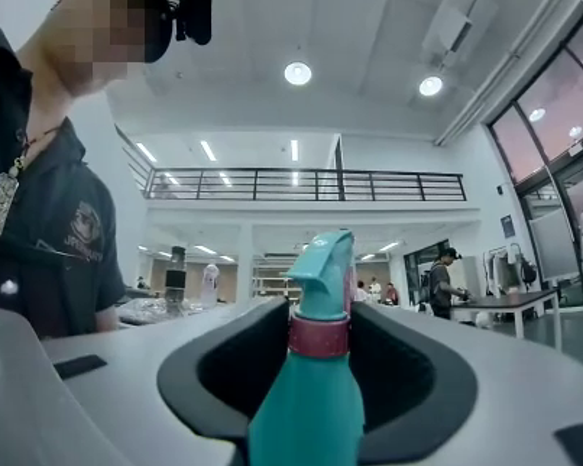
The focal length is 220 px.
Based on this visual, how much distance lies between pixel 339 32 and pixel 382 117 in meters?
2.12

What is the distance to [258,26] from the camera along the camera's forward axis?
3.06m

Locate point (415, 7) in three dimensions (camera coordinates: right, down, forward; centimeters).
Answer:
(206.6, -386.0, 217.8)

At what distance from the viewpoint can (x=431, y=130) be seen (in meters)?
4.24

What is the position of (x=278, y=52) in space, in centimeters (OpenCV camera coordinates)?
(-38.5, -365.8, 360.2)

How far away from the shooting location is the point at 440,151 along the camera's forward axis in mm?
4279

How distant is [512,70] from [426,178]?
2814 mm

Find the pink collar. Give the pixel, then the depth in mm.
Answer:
[317,337], 97 mm

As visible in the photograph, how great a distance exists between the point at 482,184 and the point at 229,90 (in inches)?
235.49

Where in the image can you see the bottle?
(308, 436)

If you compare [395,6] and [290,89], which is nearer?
[395,6]

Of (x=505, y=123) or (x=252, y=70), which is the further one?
(x=252, y=70)

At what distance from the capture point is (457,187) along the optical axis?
12.938 feet

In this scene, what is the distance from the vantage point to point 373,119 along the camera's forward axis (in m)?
4.25

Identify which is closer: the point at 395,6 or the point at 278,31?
the point at 395,6

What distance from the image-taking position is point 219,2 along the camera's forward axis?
2483mm

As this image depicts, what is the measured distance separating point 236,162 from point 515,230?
6445mm

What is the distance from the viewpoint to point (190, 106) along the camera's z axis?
432.6 centimetres

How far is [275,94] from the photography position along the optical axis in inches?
168.03
